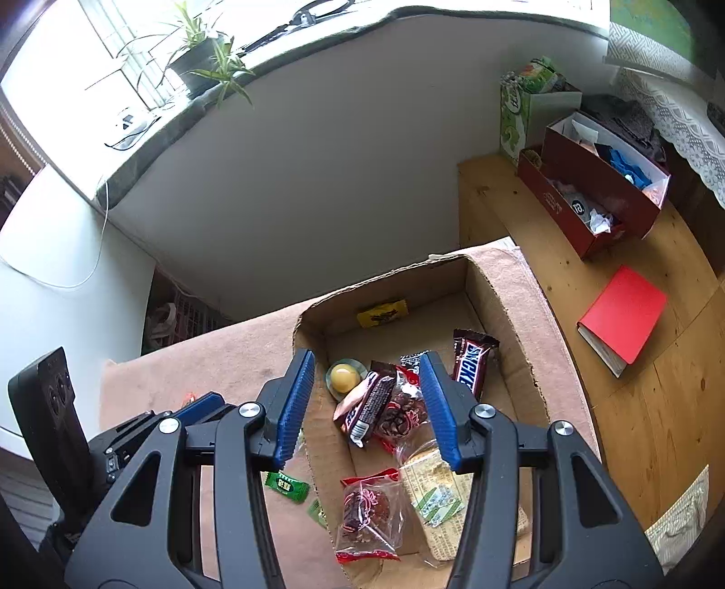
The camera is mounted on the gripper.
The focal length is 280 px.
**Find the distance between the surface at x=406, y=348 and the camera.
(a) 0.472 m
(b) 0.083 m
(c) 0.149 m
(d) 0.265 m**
(d) 0.265 m

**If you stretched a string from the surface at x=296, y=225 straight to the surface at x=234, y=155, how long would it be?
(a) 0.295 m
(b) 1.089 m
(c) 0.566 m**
(a) 0.295 m

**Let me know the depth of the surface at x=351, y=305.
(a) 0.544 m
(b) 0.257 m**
(b) 0.257 m

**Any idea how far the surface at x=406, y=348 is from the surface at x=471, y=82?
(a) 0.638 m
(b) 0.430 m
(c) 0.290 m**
(a) 0.638 m

